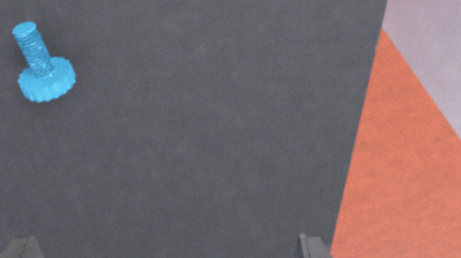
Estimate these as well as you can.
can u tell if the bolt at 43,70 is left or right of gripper left
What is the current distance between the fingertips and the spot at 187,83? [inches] 6.1 inches
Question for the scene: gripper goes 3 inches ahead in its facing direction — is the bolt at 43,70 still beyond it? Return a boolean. true
